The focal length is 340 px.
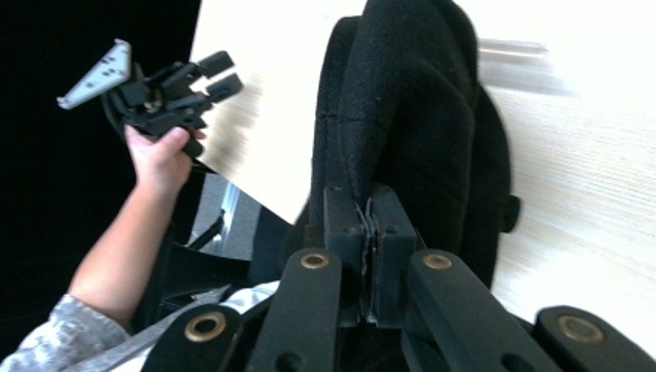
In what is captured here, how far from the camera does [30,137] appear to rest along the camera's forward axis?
3.385ft

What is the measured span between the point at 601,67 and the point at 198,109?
362mm

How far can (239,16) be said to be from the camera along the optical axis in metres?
0.488

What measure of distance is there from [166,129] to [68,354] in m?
0.281

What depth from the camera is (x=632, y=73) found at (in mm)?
201

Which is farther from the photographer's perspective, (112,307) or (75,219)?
(75,219)

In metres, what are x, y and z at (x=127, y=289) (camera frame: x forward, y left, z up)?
(0.442, 0.264, -0.137)

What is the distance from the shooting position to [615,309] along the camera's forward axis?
204 millimetres

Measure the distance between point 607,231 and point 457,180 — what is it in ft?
0.492

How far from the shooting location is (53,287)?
4.219 ft

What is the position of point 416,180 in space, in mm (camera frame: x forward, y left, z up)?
(129, -34, 2)

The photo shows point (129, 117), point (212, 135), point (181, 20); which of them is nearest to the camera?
point (129, 117)

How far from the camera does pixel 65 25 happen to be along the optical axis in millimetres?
979

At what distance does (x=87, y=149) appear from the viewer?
1151mm

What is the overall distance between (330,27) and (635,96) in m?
0.273

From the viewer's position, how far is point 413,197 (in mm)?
130

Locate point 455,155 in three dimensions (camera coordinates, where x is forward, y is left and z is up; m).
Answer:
(0.127, -0.048, 0.011)

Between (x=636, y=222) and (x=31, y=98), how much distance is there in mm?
1359

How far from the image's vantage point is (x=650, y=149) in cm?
19.5

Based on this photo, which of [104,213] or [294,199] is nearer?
[294,199]

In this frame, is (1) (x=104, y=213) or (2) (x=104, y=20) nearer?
(2) (x=104, y=20)

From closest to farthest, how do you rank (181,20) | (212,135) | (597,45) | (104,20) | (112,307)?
(597,45) → (112,307) → (212,135) → (104,20) → (181,20)

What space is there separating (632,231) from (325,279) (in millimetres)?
225
